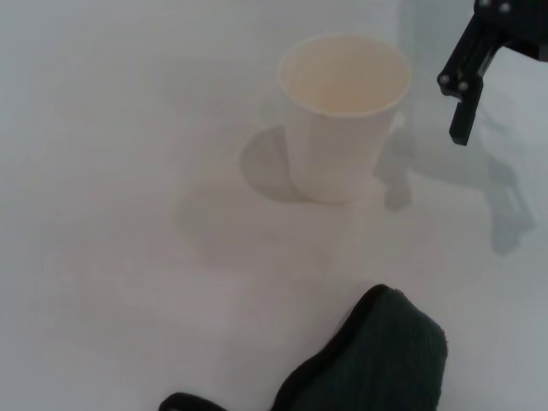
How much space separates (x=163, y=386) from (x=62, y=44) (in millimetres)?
297

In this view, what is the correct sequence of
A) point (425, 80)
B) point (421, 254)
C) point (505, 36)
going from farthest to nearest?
point (425, 80) → point (421, 254) → point (505, 36)

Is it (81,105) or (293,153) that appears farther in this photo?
(81,105)

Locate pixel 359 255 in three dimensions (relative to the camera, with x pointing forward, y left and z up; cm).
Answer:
(30.4, -5.3, -2.8)

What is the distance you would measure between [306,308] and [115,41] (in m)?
0.280

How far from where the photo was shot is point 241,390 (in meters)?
0.252

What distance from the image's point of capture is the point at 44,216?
31.4 cm

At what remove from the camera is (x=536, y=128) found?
0.378 metres

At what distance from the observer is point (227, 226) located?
31.4 centimetres

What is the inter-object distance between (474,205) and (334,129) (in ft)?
0.393

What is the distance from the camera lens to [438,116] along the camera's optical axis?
0.382 meters

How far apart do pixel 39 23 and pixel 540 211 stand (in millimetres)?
408

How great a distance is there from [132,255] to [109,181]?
0.201ft

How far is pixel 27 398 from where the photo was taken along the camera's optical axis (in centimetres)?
24.7

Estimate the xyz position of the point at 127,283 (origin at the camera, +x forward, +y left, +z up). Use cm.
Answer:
(28.7, 7.7, -4.2)

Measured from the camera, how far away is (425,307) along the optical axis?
0.932 ft

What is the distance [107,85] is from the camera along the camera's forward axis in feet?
1.288

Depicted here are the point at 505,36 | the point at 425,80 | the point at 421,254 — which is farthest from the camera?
the point at 425,80

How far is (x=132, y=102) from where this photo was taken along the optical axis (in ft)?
1.252

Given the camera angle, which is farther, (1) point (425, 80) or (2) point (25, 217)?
(1) point (425, 80)

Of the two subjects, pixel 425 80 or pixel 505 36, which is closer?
pixel 505 36

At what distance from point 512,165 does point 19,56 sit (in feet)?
1.225

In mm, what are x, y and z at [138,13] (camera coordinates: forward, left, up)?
(454, 112, 168)
